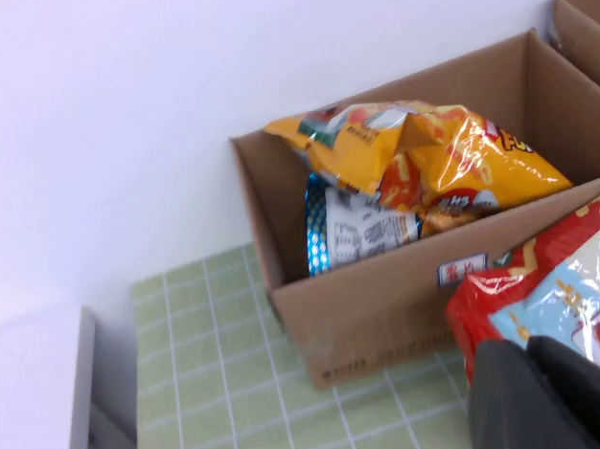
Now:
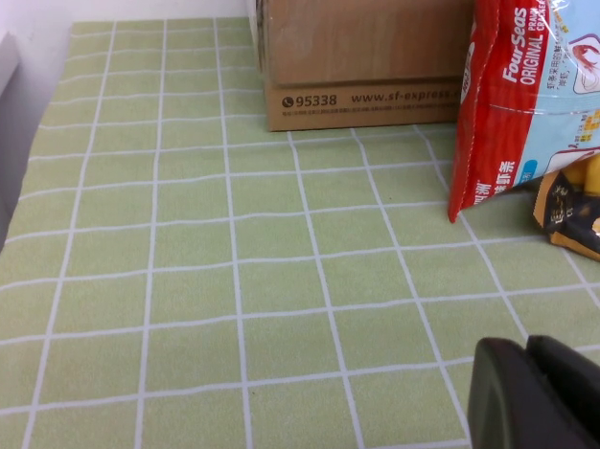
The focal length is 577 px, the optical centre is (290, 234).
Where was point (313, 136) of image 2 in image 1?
[354, 388]
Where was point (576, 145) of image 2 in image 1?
hidden
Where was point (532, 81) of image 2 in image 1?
hidden
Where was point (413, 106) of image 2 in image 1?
[430, 346]
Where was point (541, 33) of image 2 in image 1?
hidden
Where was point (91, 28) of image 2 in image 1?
[147, 286]
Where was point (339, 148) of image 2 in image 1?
[378, 400]
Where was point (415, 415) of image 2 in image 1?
out of view
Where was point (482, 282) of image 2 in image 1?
out of view
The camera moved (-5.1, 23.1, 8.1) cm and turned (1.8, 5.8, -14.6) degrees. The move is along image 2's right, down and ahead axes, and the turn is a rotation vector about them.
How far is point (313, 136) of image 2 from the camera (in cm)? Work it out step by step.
In image 1: (354, 388)
Lens distortion: small
Corrected for the turn = (354, 388) rotated by (-1.8, -5.8, 14.6) degrees = (253, 411)
Parallax in y = 411 - 136 = 275 px
Pixels from centre = 411 - 234 = 177 px
Depth = (focal length · move down - pixels from centre · move ahead) / parallax = (577 · 23.1 - 177 · 8.1) / 275 = (13328.7 - 1433.7) / 275 = 11895 / 275 = 43.3 cm
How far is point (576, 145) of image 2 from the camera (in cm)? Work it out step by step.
In image 1: hidden, so can't triangulate
Depth by eye ≈ 32.8 cm
